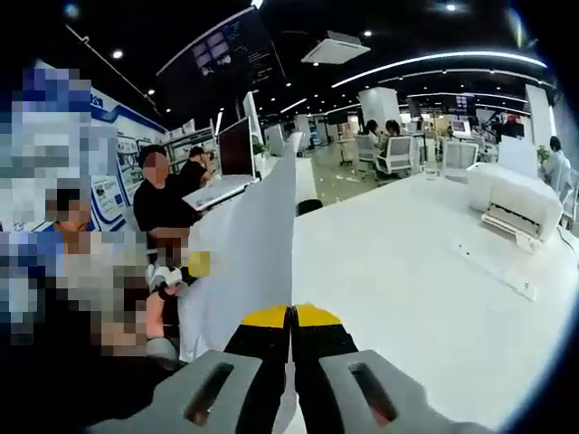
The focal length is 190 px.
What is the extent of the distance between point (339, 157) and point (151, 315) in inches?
214.83

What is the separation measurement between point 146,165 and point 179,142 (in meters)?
3.827

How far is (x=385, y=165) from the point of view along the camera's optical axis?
8.501 feet

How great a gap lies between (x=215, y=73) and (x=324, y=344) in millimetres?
853

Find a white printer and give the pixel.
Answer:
[514, 203]

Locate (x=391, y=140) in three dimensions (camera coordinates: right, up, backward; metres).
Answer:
(1.481, 1.159, -2.323)

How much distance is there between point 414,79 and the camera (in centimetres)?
345.1

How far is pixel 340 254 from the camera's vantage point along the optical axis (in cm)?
43.0

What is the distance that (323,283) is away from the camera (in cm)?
35.7

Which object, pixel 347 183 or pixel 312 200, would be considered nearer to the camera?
pixel 312 200

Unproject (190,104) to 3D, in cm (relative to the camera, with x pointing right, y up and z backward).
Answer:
(-45.1, 52.5, -66.0)

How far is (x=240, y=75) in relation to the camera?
0.545m

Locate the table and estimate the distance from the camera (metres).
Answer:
(407, 280), 0.300 metres

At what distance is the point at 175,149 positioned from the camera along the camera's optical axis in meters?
3.931

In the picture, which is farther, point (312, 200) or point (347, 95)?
point (347, 95)

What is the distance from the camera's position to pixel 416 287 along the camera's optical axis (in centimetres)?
27.9

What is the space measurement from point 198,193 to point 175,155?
14.227 ft

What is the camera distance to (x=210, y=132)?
3949 millimetres
